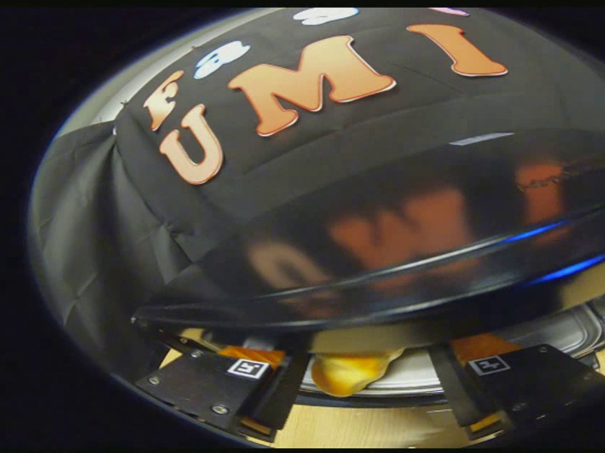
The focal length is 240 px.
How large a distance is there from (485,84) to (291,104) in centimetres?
50.0

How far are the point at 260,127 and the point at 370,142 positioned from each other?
30.7 centimetres

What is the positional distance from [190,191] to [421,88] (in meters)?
0.818

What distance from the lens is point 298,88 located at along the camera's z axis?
518mm

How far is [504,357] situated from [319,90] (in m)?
0.643

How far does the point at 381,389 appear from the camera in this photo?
107 mm

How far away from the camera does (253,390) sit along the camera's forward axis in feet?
0.191

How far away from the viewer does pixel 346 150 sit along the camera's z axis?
0.562 meters

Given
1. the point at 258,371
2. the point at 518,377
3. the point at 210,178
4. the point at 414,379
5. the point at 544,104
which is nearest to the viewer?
the point at 518,377

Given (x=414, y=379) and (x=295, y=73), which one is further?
(x=295, y=73)

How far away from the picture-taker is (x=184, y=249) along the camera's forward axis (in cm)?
97.0

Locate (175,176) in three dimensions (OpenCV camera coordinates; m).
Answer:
(-0.505, -0.216, 0.798)

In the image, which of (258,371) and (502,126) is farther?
(502,126)

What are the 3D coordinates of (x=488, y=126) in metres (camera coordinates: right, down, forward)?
(0.422, -0.298, 0.391)

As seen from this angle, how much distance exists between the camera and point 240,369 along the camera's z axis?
73mm

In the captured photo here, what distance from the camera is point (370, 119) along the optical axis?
502mm

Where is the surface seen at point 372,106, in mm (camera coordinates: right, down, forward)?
(145, -335, 484)

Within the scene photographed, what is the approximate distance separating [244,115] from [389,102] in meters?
0.401

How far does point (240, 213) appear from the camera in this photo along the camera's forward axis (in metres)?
0.777

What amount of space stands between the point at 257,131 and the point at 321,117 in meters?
0.190

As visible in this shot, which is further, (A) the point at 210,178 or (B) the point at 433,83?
(A) the point at 210,178

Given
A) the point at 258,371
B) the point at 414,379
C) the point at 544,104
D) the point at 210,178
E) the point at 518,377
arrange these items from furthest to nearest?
1. the point at 210,178
2. the point at 544,104
3. the point at 414,379
4. the point at 258,371
5. the point at 518,377

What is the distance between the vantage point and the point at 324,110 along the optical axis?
20.82 inches
